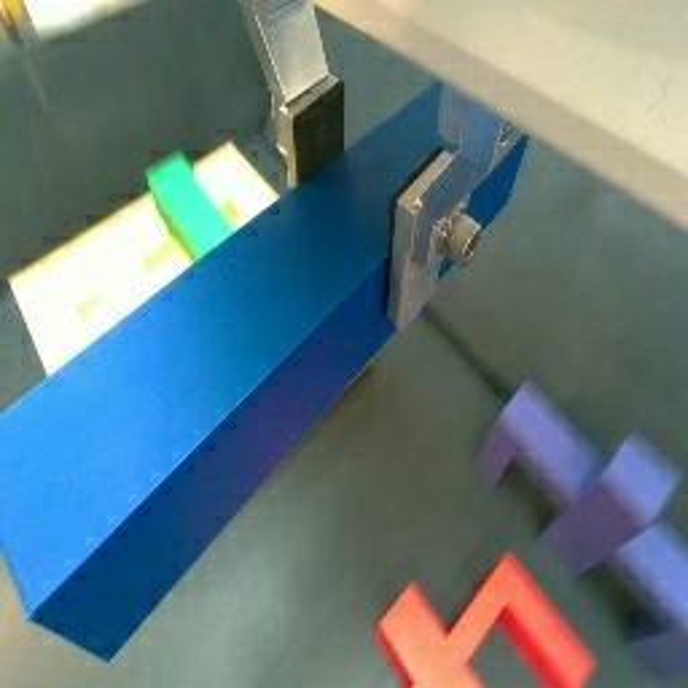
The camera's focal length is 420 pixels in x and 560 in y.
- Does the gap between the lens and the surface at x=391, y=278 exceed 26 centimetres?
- No.
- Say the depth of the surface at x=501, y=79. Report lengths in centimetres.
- 6.5 centimetres, roughly.
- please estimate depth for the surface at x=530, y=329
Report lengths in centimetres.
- Around 36.4 centimetres.
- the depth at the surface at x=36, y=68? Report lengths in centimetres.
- 38.0 centimetres or so.
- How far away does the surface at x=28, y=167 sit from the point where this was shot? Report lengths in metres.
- Roughly 0.402 metres from the viewpoint.
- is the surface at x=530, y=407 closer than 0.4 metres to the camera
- Yes.
